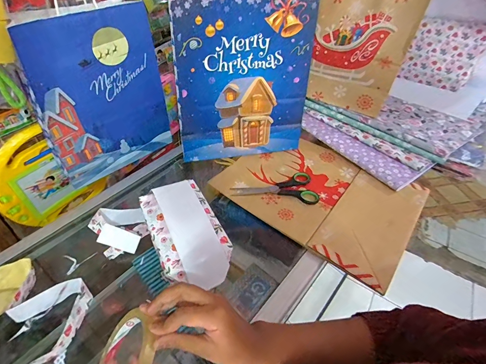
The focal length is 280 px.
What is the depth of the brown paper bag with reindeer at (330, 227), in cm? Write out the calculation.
Edges: (215, 175), (398, 266)
Actual span ≈ 39.5 cm
Span in pixels = √((398 − 215)² + (266 − 175)²) = 204 px
Depth = focal length × actual span ÷ span in pixels = 280 × 39.5 ÷ 204 = 54.2 cm
